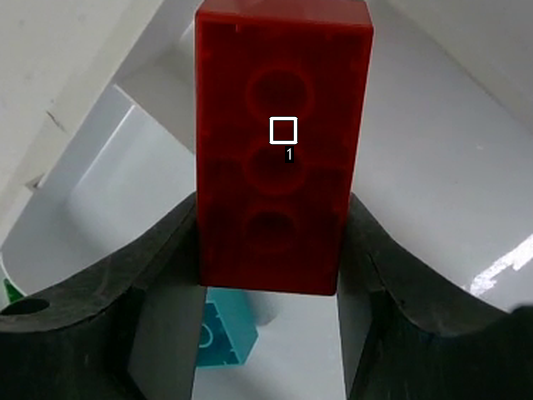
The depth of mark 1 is 0.11 metres.
